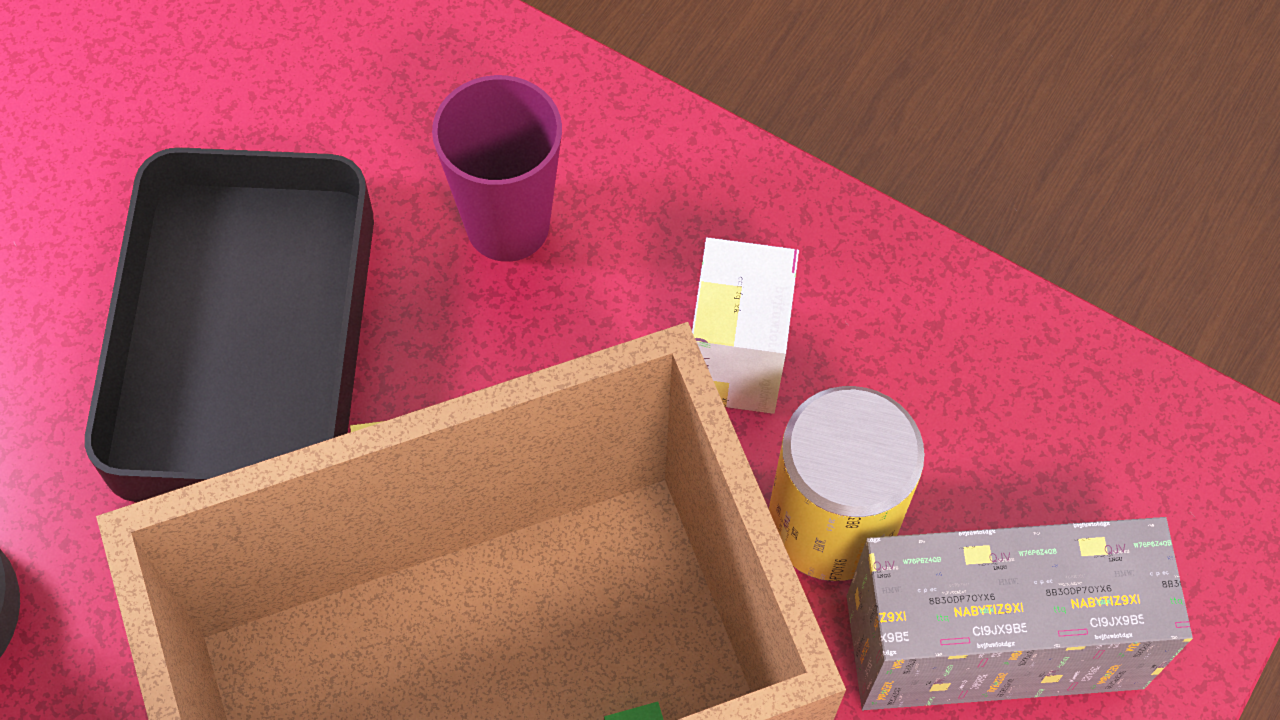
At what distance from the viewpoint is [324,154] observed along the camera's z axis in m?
1.096

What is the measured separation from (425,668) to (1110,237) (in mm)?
1245

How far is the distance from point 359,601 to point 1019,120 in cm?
129.2

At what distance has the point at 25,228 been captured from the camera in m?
1.118

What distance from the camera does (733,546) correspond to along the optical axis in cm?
90.3

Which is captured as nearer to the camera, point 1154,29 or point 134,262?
point 134,262

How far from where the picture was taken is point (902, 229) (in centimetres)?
112.4

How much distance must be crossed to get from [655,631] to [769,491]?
4.25 inches

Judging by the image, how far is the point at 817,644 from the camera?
83.2 centimetres

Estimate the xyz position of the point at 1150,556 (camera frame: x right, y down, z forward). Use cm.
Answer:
(26.2, 10.1, 93.0)

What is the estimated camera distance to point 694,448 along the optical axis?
921 millimetres

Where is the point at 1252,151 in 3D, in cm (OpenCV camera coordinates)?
(70.0, -23.8, 206.9)

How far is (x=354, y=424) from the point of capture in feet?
3.487

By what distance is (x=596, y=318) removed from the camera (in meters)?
1.095

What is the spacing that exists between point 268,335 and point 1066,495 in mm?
480

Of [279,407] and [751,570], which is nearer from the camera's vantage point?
[751,570]

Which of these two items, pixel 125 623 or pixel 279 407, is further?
pixel 279 407
